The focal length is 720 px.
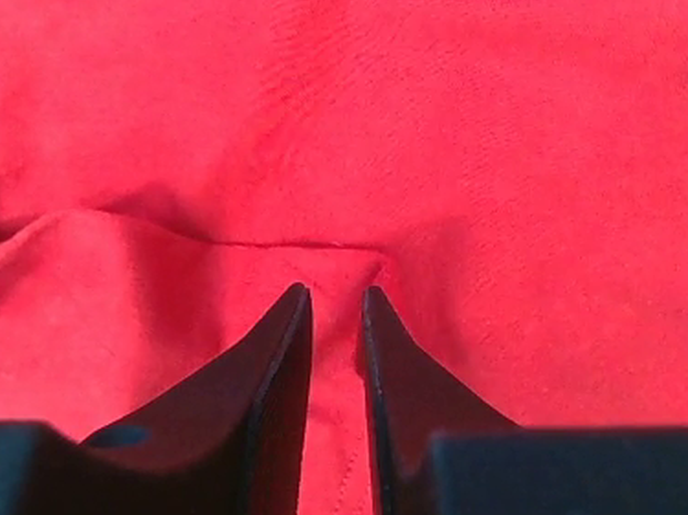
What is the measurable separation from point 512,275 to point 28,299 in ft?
0.365

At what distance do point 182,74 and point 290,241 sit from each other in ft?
0.152

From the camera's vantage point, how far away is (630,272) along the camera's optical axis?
156 mm

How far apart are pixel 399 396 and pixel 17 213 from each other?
13.8cm

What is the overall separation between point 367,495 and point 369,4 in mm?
120

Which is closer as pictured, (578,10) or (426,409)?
(426,409)

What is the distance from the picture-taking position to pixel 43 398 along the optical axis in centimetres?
17.6

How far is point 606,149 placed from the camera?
0.148m

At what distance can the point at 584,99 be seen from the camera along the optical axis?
0.146 metres

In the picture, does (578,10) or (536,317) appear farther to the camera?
(536,317)

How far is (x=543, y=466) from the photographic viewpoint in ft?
0.106

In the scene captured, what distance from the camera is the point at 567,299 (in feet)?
0.528

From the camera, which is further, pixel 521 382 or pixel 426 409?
pixel 521 382

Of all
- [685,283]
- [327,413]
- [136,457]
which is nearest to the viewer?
[136,457]

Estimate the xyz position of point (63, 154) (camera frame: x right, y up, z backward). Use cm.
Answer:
(-7.0, 2.6, -18.0)

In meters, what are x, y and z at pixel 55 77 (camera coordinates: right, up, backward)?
(-0.070, 0.044, -0.174)

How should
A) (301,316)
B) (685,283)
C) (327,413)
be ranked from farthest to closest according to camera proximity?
(327,413) > (685,283) > (301,316)

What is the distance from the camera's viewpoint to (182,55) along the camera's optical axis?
16.4 cm

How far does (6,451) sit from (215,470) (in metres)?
0.030

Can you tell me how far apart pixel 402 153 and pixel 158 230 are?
59 millimetres

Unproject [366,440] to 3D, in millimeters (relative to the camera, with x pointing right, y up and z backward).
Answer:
(6, -46, -183)

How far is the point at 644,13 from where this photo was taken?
0.137 meters

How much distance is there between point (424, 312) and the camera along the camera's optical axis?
16.9 centimetres
